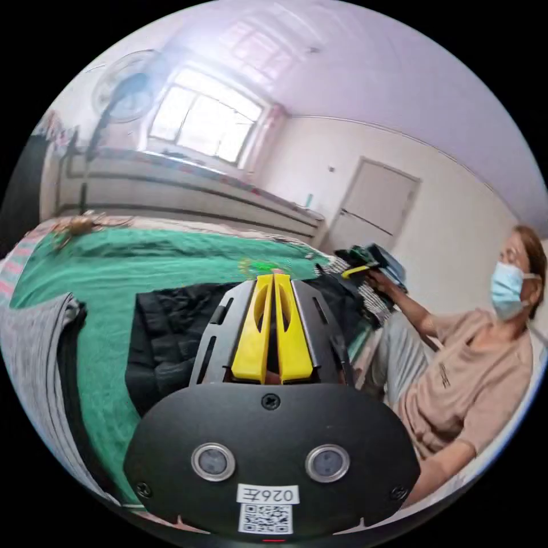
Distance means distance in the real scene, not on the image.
Operator: Distance between the spot at pixel [257, 180] and the spot at pixel [244, 269] please
Round it.
Robot: 3.9 m
Operator: Which is nearer to the camera, would you say: the spot at pixel [281, 160] or the spot at pixel [158, 278]?
Robot: the spot at pixel [158, 278]
Operator: Which is farther away in this picture, the spot at pixel [260, 156] or the spot at pixel [244, 269]?
Robot: the spot at pixel [260, 156]
Operator: Check which of the spot at pixel [149, 186] and the spot at pixel [226, 140] is farther from the camera.
Robot: the spot at pixel [226, 140]
Operator: How far does the spot at pixel [257, 180] lie from the point of view of this shot? Round it.
Robot: 3.6 m
